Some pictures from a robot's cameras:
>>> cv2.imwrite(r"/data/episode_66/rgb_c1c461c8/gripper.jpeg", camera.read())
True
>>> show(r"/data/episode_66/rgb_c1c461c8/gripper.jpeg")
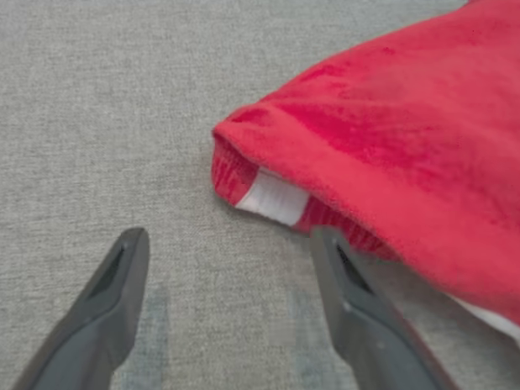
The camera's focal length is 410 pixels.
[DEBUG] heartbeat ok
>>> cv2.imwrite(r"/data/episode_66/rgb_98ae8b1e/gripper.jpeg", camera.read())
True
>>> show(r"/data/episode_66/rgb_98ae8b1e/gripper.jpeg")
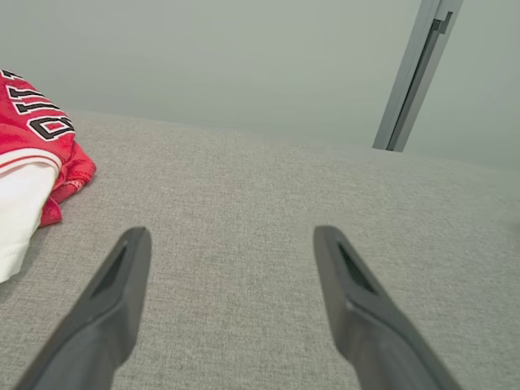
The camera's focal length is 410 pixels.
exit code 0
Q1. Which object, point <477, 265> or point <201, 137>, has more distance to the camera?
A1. point <201, 137>

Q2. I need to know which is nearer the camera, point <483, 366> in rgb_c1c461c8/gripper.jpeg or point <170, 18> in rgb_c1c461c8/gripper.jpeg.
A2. point <483, 366> in rgb_c1c461c8/gripper.jpeg

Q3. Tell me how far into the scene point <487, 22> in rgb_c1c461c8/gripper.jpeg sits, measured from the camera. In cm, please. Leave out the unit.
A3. 14.9

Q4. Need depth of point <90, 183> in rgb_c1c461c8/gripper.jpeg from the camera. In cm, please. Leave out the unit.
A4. 15.2

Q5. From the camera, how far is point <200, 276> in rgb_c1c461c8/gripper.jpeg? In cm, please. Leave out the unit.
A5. 13.9

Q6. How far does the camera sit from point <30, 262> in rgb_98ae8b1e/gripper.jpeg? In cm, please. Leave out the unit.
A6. 23.8

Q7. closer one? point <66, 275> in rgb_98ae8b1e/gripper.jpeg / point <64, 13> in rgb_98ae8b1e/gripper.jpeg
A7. point <66, 275> in rgb_98ae8b1e/gripper.jpeg

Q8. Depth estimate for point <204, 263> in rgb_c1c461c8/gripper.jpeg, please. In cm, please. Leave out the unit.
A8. 14.2

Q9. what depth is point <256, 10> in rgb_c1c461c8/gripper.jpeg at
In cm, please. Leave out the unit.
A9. 21.6

